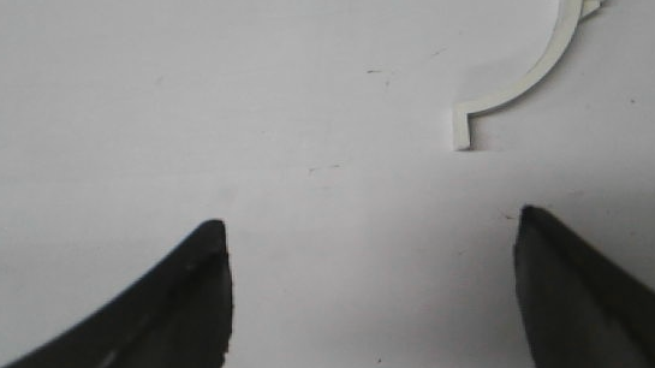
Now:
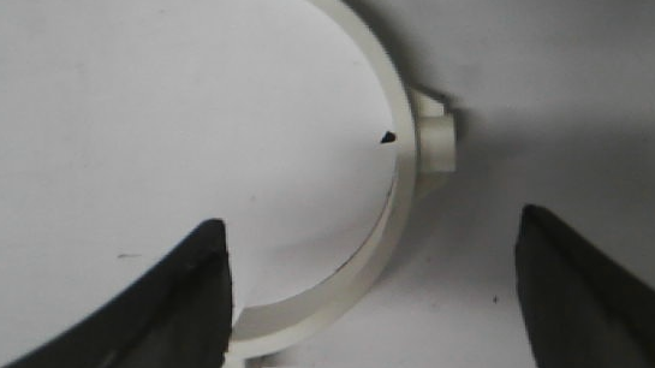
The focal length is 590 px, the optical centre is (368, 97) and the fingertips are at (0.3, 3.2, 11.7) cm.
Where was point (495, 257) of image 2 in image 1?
[631, 71]
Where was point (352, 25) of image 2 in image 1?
out of view
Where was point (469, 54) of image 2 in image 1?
out of view
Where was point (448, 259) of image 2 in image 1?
[597, 73]
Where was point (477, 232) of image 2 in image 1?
[617, 54]
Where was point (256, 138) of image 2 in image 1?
out of view
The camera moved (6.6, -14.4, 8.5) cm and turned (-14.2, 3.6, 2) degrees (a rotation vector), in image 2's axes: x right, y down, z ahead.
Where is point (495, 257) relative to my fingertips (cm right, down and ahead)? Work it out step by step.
In image 1: (631, 71)
Lens distortion: small
Without the rotation = (631, 71) rotated by (14.2, -3.6, -2) degrees = (594, -86)
Disparity in y = -86 - 257 = -343 px
Pixels from centre = -86 - 97 = -183 px
Depth = (focal length · move down - pixels from centre · move ahead) / disparity = (590 · (-14.4) - (-183) · 8.5) / (-343) = (-8496 - (-1555.5)) / (-343) = -6940.5 / (-343) = 20.2 cm
Right of the camera = (x - centre x) · depth / focal length = (495 - 368) · 20.2 / 590 = 4.3 cm
Down from the camera = (y - centre y) · depth / focal length = (257 - 97) · 20.2 / 590 = 5.5 cm
Offset = (right, down, depth) - fingertips = (4.3, 5.5, 20.2) - (0.3, 3.2, 11.7) = (4.0, 2.3, 8.5) cm
Would the fingertips close on that exact spot? no
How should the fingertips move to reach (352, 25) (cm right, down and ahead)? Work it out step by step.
In image 1: out of view, so can't triangulate
Depth ≈ 18.0 cm
Right of the camera = (x - centre x) · depth / focal length = (352 - 368) · 18.0 / 590 = -0.5 cm
Down from the camera = (y - centre y) · depth / focal length = (25 - 97) · 18.0 / 590 = -2.2 cm
Offset = (right, down, depth) - fingertips = (-0.5, -2.2, 18.0) - (0.3, 3.2, 11.7) = (-0.8, -5.4, 6.3) cm
Would the fingertips close on that exact spot? no
